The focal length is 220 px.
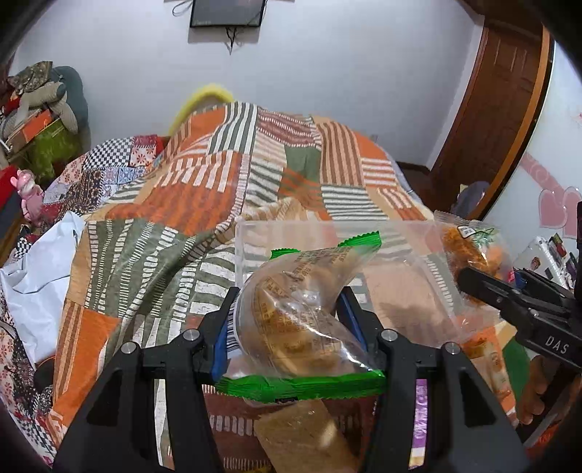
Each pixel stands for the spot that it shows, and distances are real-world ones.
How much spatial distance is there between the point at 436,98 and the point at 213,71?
1.84 meters

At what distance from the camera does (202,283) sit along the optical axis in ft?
0.74

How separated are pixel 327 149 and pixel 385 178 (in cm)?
18.4

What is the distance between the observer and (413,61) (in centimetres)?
114.7

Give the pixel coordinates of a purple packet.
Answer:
[420, 418]

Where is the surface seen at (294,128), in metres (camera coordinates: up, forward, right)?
(0.313, 0.609, 0.009)

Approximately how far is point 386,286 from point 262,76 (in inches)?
54.63

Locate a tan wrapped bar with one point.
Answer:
(306, 436)

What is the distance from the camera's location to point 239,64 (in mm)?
1024

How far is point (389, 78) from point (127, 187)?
1.77 m

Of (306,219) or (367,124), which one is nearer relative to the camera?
(306,219)

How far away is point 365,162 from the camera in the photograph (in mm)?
594

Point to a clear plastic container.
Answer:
(327, 236)

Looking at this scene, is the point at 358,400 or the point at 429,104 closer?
the point at 358,400

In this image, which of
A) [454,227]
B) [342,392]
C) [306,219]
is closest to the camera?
[342,392]

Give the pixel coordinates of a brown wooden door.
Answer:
(498, 91)

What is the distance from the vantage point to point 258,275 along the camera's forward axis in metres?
0.10

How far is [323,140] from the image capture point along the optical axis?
0.61 meters

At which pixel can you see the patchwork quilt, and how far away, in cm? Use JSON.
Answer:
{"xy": [218, 182], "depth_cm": 40.4}

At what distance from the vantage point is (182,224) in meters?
0.25

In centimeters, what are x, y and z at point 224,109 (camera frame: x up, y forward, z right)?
(37.9, 57.7, -20.3)

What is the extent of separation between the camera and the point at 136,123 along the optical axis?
1.05 meters
